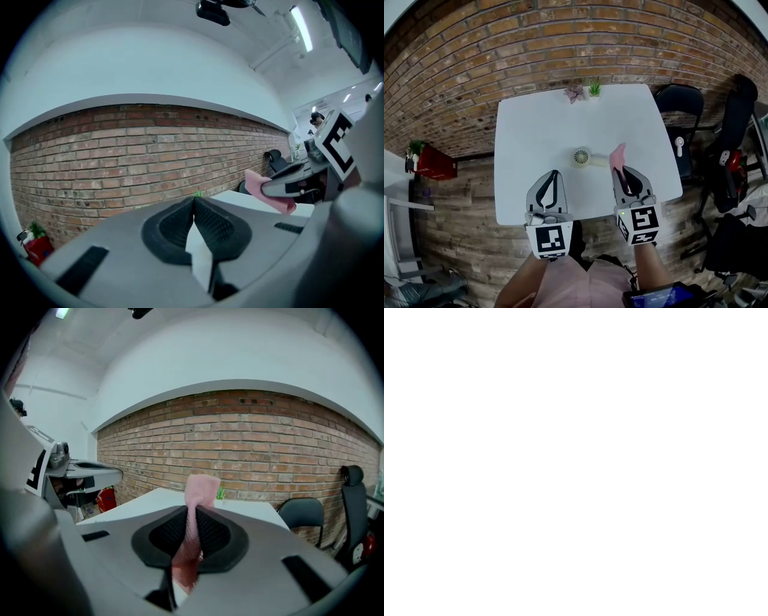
Query: From the camera's point of view, which is nearer: the pink cloth at (197, 490) or the surface at (114, 429)? Reply in plain English.
Result: I'd say the pink cloth at (197, 490).
Query: Find the depth of the surface at (167, 478). In centimetres, please. Reply in plain English.
Result: 67.8 centimeters from the camera.
Query: Checking: how far is the surface at (272, 490) from my camera right now in centimetres? Reply in plain English.
Result: That's 42.8 centimeters.
